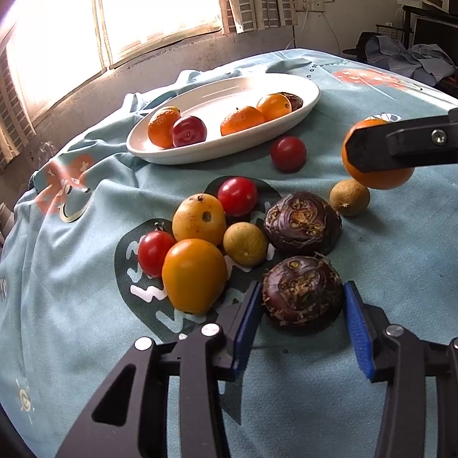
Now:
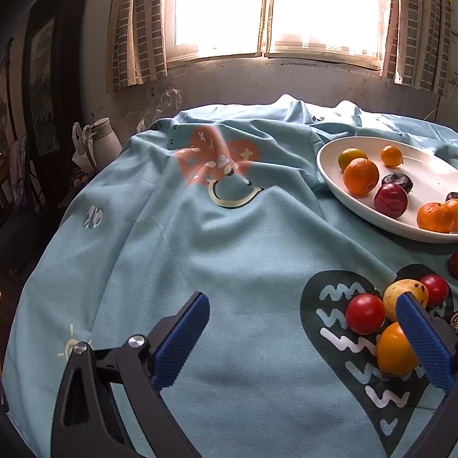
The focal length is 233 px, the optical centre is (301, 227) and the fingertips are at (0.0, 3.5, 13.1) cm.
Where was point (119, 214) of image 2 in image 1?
[11, 273]
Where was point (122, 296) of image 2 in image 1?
[27, 334]
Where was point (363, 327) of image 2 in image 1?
[152, 268]
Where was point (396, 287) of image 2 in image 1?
[177, 212]
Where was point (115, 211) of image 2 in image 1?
[9, 272]
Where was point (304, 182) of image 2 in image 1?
[120, 163]
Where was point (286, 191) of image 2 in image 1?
[108, 179]
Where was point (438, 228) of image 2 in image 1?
[236, 130]
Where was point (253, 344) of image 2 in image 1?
[90, 324]
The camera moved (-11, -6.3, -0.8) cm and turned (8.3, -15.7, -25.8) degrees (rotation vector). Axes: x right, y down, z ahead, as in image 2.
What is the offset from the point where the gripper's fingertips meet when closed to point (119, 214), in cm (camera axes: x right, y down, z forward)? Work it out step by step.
Match in image 1: (11, 273)
Lens distortion: too large to triangulate
Depth: about 20.5 cm
Right of the camera: about -20.9 cm
Down from the camera: about -1.4 cm
Offset = (right, down, depth) - fingertips = (-20.9, -1.4, 20.5) - (0.0, 3.5, 13.1) = (-20.9, -4.9, 7.4) cm
Between the fingers? no
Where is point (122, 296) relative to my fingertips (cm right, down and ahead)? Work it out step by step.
Match in image 1: (27, 334)
Lens distortion: too large to triangulate
Depth: about 15.5 cm
Right of the camera: about -16.0 cm
Down from the camera: about 6.2 cm
Offset = (right, down, depth) - fingertips = (-16.0, 6.2, 15.5) - (0.0, 3.5, 13.1) = (-16.0, 2.7, 2.4) cm
Between the fingers? no
